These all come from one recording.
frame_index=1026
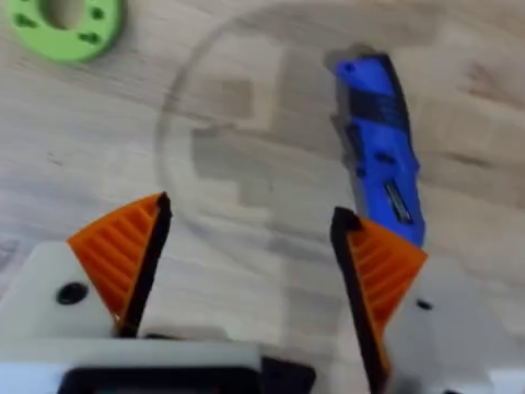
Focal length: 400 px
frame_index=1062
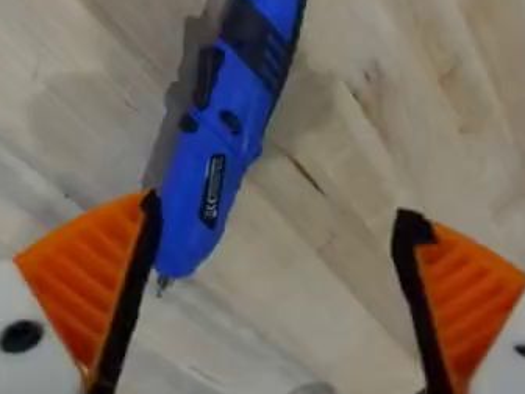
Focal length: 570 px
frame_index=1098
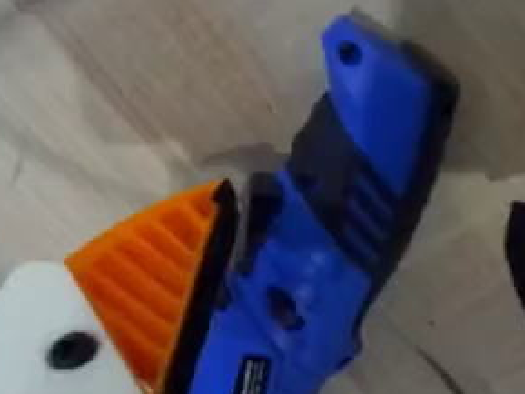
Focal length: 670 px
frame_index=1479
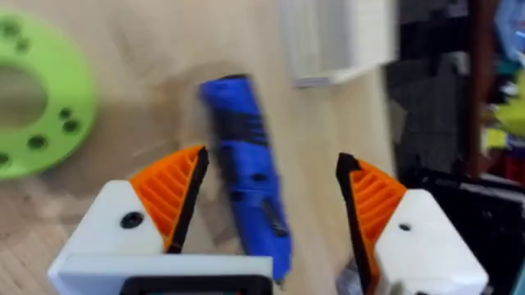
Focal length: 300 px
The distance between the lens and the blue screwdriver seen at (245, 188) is 25.6 centimeters.
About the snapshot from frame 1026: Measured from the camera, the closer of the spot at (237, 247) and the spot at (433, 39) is the spot at (433, 39).
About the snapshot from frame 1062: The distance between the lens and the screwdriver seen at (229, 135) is 32.0 centimeters.
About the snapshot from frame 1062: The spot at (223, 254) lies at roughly 41.9 centimeters from the camera.
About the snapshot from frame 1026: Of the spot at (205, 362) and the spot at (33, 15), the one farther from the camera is the spot at (33, 15).
